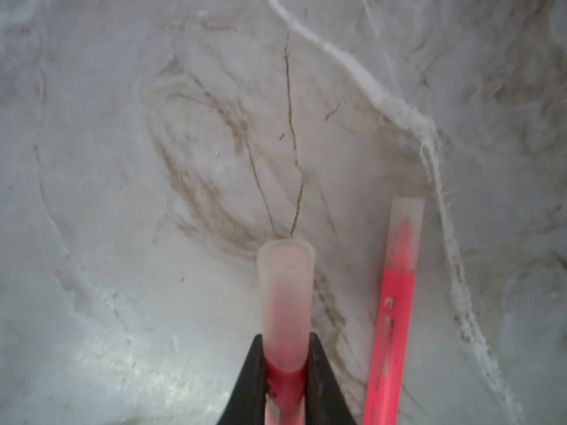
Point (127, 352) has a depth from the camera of 13 centimeters.
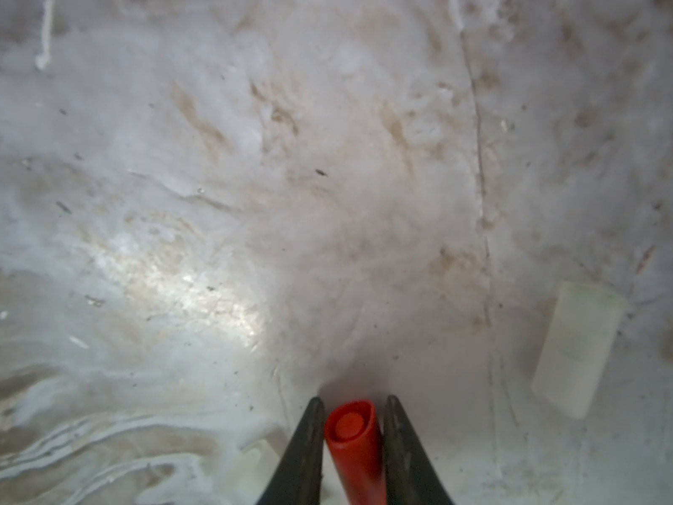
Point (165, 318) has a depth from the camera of 9 centimeters.
